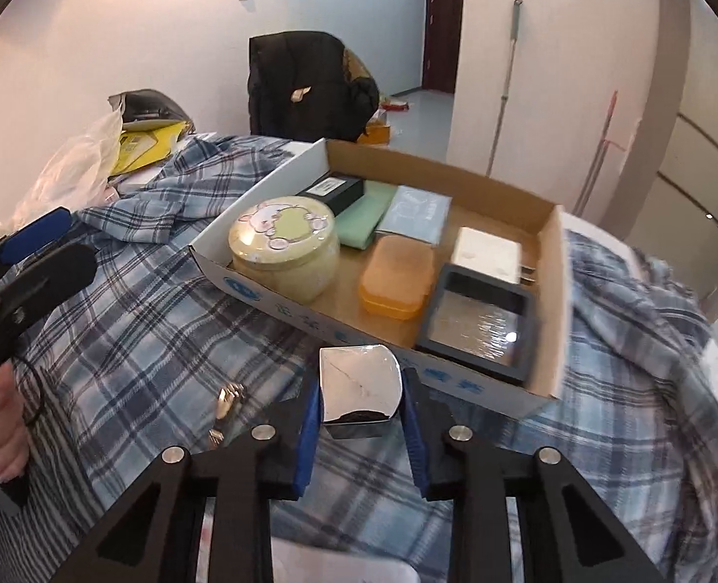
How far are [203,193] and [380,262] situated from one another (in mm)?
209

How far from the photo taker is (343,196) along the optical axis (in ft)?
0.799

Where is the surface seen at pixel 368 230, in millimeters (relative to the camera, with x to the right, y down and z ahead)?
(8, -47, 233)

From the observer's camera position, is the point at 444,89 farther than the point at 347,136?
Yes

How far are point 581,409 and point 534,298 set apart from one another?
0.273ft

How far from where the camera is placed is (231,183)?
28.3 centimetres

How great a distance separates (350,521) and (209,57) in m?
2.008

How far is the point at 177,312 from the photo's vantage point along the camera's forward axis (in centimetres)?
19.8

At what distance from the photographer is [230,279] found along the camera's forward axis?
0.594 ft

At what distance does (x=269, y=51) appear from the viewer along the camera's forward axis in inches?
39.90

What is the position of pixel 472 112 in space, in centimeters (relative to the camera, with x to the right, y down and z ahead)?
(57.5, -91.4, 127.4)

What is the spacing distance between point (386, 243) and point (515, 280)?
0.093m

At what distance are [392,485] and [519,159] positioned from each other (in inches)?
63.42

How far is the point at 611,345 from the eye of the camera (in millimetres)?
175

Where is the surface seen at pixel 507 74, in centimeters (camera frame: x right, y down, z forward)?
(69.4, -102.0, 102.7)

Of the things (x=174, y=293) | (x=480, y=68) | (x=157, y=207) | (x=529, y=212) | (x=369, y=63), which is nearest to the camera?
(x=174, y=293)

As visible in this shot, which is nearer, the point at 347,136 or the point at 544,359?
the point at 544,359

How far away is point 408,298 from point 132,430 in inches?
7.74

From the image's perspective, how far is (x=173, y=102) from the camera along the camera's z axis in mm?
410

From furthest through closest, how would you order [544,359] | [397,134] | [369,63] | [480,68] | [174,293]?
[369,63], [397,134], [480,68], [174,293], [544,359]

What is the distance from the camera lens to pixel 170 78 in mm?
1083

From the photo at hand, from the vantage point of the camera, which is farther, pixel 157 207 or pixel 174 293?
pixel 157 207

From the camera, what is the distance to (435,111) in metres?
2.777
